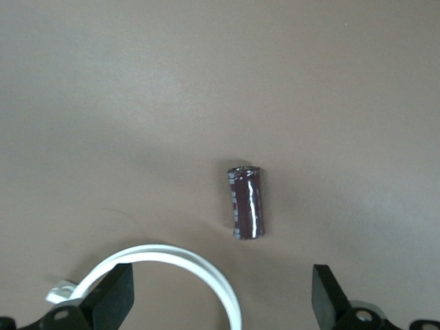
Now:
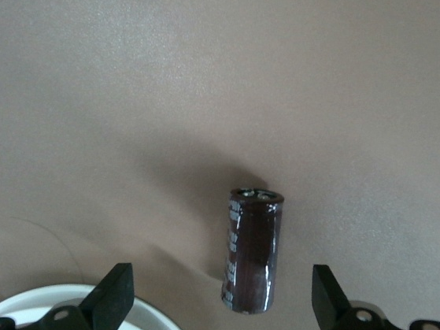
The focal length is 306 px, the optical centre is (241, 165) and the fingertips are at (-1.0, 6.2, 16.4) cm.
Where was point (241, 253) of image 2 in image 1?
[239, 202]
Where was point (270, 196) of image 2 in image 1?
[251, 167]
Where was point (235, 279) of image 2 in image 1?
[238, 219]
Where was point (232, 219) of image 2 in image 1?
[231, 184]
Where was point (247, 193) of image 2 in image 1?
[238, 168]
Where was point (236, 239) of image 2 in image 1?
[235, 194]
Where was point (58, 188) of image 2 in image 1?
[126, 186]
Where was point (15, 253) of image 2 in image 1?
[105, 231]
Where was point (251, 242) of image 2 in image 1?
[243, 194]
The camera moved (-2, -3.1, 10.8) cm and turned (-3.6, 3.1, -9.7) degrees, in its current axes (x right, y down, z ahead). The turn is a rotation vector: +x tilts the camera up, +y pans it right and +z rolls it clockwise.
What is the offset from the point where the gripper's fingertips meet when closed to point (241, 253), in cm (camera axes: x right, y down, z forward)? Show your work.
Same point in image 1: (239, 202)
Lens distortion: small
With the camera's turn undone = (239, 202) rotated by (3.6, -3.1, 9.7) degrees = (218, 181)
Shift in y = 181 - 253 = -72 px
Pixels from centre = 181 - 165 = 16 px
Depth = (focal length * move down - pixels from centre * move ahead) / shift = (306 * (-3.1) - 16 * 10.8) / (-72) = (-948.6 - 172.8) / (-72) = -1121.4 / (-72) = 15.6 cm
Right of the camera = (x - centre x) * depth / focal length = (241 - 241) * 15.6 / 306 = 0.0 cm
Down from the camera = (y - centre y) * depth / focal length = (253 - 165) * 15.6 / 306 = 4.5 cm
From the fingertips = (right, down, depth) - fingertips = (0.0, 4.5, 15.6) - (-1.0, 6.2, 16.4) = (1.0, -1.7, -0.8) cm
Is that point where the fingertips would close? maybe
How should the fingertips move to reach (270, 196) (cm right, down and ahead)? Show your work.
Same point in image 1: (251, 167)
Lens distortion: small
With the camera's turn undone = (251, 167) rotated by (3.6, -3.1, 9.7) degrees = (236, 148)
Shift in y = 148 - 196 = -48 px
Pixels from centre = 148 - 165 = -17 px
Depth = (focal length * move down - pixels from centre * move ahead) / shift = (306 * (-3.1) - (-17) * 10.8) / (-48) = (-948.6 - (-183.6)) / (-48) = -765 / (-48) = 15.9 cm
Right of the camera = (x - centre x) * depth / focal length = (270 - 241) * 15.9 / 306 = 1.5 cm
Down from the camera = (y - centre y) * depth / focal length = (196 - 165) * 15.9 / 306 = 1.6 cm
From the fingertips = (right, down, depth) - fingertips = (1.5, 1.6, 15.9) - (-1.0, 6.2, 16.4) = (2.5, -4.6, -0.5) cm
Is that point where the fingertips would close? no
